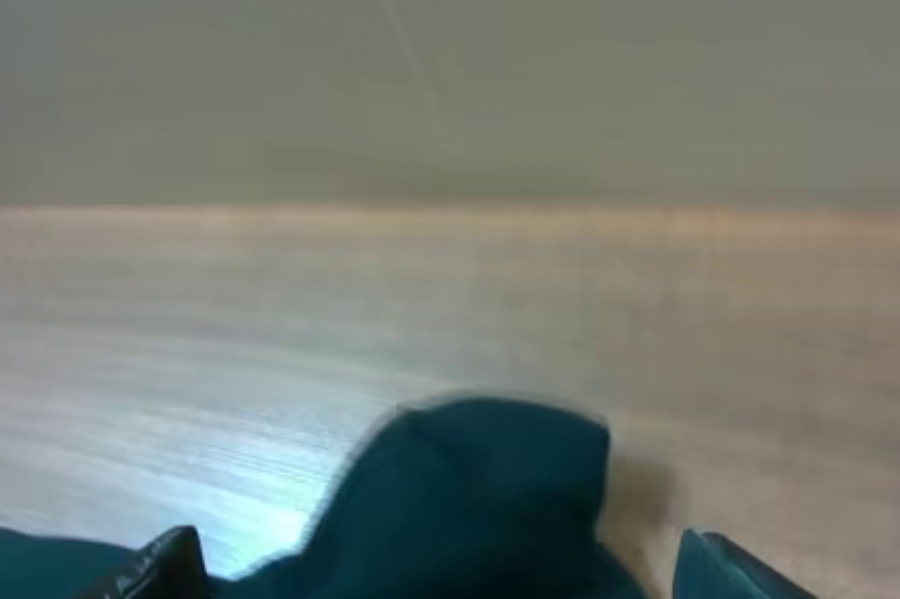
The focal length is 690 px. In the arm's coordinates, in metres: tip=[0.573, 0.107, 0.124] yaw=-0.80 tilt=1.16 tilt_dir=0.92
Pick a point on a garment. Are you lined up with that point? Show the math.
Garment: at (452, 589)
Going straight down, the gripper lands: below the picture
Error right in the picture: about -0.036 m
Error up in the picture: about 0.031 m
Picture right, in the arm's axes = (cos(yaw), sin(yaw)) = (cos(-0.80), sin(-0.80)) = (0.697, -0.717)
Picture up, in the arm's axes = (-sin(yaw), cos(yaw)) = (0.717, 0.697)
Move = error right * picture right + error up * picture up = -0.036 * (0.697, -0.717) + 0.031 * (0.717, 0.697) = (-0.003, 0.047) m
Target = tip + move = (0.573, 0.107) + (-0.003, 0.047) = (0.570, 0.154) m
Distance to move = sqrt((-0.003)^2 + 0.047^2) = 0.047 m
Lined up (within 0.02 m)? 0.047 >= 0.02, so no
